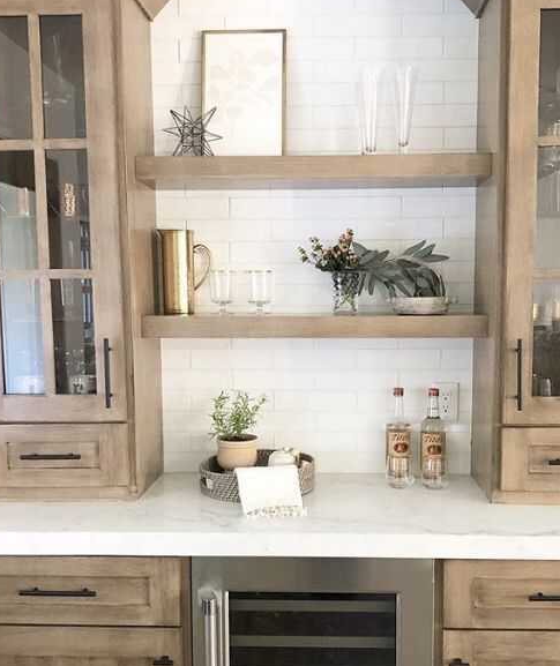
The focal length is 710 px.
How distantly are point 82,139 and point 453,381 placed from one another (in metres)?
1.41

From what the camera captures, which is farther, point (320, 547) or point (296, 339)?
point (296, 339)

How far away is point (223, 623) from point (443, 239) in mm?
1413

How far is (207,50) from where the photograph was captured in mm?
2413

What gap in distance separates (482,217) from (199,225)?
3.10 feet

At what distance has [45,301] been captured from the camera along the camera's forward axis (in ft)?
6.98

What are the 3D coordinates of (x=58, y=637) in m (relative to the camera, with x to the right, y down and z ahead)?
(-0.60, 0.83, 1.92)

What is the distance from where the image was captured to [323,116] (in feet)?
7.99

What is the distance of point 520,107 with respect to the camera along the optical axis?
2021mm

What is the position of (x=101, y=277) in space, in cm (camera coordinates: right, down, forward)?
(-52, -16, 212)

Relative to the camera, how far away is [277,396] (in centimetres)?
250

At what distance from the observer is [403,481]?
2.29 m

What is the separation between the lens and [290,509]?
2025 millimetres

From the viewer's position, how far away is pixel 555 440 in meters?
2.05

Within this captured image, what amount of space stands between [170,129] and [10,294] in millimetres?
775

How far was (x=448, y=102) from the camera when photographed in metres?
2.40

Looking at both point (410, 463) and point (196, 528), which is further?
point (410, 463)

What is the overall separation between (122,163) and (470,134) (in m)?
1.14

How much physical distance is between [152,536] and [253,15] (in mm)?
1703

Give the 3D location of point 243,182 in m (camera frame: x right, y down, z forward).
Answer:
(-0.12, -0.48, 2.33)

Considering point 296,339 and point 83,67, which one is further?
point 296,339
